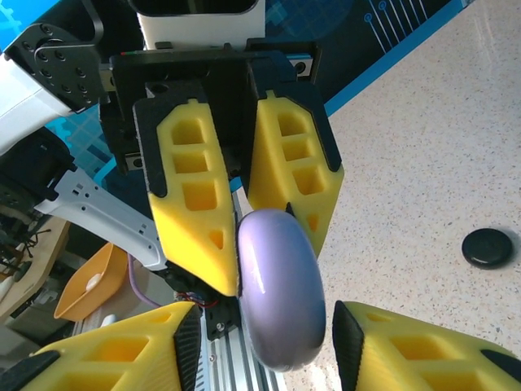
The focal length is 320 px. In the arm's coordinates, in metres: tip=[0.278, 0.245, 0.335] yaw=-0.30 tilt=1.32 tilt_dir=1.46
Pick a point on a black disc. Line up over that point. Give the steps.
Black disc: pixel (487, 248)
Going straight down, the gripper lands at: (266, 317)
Offset right in the image ~ 0.084 m
Offset up in the image ~ 0.171 m
Image right, in the arm's axes = (cos(yaw), sin(yaw)) = (cos(-0.30), sin(-0.30)) = (0.955, -0.296)
Image up, in the arm's axes = (-sin(yaw), cos(yaw)) = (0.296, 0.955)
Move = offset right * image right + offset up * image up = 0.084 * (0.955, -0.296) + 0.171 * (0.296, 0.955) = (0.131, 0.138) m
Goal = tip + move = (0.278, 0.245) + (0.131, 0.138) = (0.409, 0.383) m
Length of the move = sqrt(0.131**2 + 0.138**2) = 0.190 m
Lined up already (within 0.02 m)? 0.190 >= 0.02, so no
